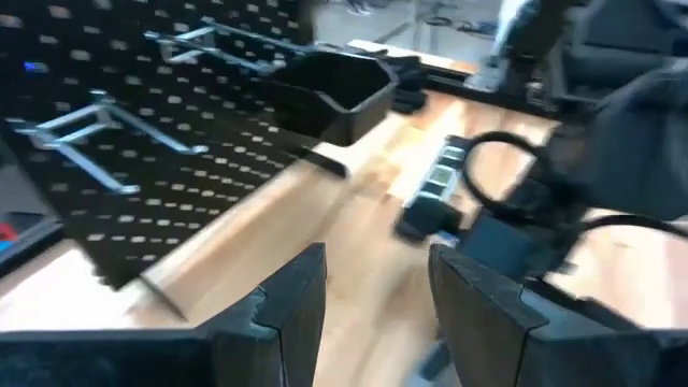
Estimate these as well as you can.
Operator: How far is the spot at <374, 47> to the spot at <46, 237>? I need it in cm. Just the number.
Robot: 72
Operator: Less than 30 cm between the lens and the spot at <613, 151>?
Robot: yes
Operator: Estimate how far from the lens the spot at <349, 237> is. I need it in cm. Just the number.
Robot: 40
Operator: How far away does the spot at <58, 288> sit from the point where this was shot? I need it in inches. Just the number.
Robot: 13
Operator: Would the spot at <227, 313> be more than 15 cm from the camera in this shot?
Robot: no
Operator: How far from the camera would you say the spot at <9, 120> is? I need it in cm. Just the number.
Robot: 21
